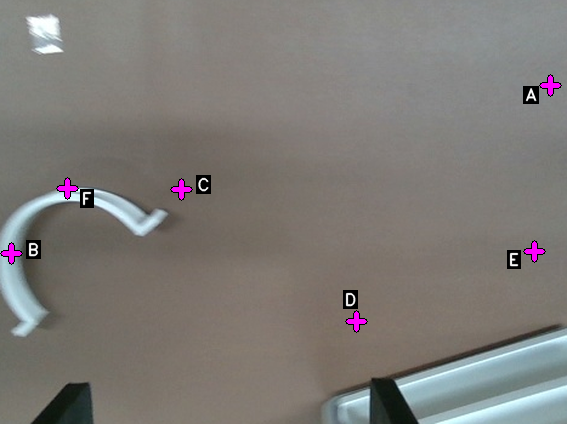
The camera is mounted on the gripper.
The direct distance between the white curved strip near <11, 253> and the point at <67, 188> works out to 0.088 m.
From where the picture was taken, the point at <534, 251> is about 0.471 m away.
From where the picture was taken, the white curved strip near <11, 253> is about 0.452 m away.
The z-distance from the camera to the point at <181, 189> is 0.448 m.
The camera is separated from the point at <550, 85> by 0.429 m.
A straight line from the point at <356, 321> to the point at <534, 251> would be 0.189 m long.
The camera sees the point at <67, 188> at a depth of 0.446 m.
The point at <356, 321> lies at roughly 0.489 m from the camera.
